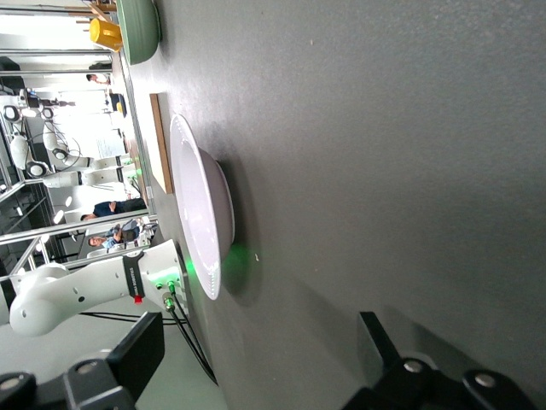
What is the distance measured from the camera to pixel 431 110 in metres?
0.114

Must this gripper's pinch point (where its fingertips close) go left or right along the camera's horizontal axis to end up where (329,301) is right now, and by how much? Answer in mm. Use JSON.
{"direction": "right", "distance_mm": 44}

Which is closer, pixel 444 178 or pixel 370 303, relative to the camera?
pixel 444 178

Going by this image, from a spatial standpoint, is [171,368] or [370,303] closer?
[370,303]

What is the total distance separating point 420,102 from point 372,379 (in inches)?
4.07

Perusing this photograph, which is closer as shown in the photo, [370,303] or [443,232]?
[443,232]

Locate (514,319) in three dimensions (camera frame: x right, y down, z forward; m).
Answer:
(0.074, 0.035, 0.101)

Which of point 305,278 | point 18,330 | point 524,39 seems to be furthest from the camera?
point 18,330

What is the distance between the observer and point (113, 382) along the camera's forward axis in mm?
100

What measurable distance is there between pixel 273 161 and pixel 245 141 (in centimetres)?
5.5

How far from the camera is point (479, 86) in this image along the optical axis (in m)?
0.098

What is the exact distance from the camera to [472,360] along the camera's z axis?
0.118m

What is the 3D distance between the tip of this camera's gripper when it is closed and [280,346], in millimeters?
151

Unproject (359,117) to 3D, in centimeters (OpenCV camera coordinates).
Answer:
(3.8, -4.0, 14.8)

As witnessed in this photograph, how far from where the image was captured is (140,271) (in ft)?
2.861

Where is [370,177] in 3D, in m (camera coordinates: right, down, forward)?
(0.043, -0.013, 0.149)

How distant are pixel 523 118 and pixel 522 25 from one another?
0.078 feet

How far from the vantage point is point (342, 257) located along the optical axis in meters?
0.181

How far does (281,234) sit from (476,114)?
0.548 feet

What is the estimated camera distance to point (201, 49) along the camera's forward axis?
0.351m

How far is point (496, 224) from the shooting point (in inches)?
3.97

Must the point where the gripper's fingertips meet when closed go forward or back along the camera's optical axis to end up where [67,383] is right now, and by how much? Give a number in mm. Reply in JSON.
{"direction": "back", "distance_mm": 64}

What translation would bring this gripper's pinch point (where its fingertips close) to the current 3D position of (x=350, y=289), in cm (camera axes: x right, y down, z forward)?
(5.2, -1.5, 1.6)

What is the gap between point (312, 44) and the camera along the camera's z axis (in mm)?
170

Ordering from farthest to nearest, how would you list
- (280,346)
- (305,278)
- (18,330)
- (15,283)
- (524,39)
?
(15,283) > (18,330) > (280,346) > (305,278) > (524,39)

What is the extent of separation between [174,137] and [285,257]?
24.6 centimetres
